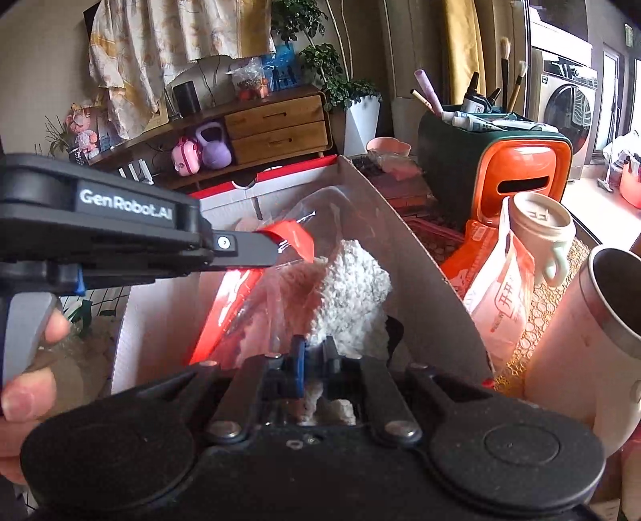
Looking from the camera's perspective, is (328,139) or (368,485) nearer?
(368,485)

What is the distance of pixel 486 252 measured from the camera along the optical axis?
221mm

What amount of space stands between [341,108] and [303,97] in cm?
20.9

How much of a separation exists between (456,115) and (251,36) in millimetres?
1512

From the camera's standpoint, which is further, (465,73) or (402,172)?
(465,73)

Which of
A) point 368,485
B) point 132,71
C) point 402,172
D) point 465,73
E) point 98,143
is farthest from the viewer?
point 98,143

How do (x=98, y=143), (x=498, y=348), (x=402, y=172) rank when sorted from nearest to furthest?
(x=498, y=348)
(x=402, y=172)
(x=98, y=143)

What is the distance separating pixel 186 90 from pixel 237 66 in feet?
1.08

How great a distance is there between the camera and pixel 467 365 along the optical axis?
141mm

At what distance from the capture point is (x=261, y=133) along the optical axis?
1410 mm

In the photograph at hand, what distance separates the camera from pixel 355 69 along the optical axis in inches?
53.85

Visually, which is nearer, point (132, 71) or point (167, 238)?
point (167, 238)

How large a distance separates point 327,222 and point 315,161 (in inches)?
3.32

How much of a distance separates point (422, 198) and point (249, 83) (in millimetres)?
1369

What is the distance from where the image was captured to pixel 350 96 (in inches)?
51.91

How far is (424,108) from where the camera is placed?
4.316 feet

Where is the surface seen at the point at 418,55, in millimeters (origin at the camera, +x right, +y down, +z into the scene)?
(513, -1072, 1122)

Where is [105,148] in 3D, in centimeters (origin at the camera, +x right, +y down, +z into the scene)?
(-138.5, -81.7, 148.1)

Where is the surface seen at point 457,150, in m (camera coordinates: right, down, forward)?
(0.159, -0.136, 0.286)

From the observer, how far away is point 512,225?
24.9cm

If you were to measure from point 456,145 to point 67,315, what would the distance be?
566mm

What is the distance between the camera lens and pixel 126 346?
0.17 meters

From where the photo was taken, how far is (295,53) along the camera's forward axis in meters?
1.39
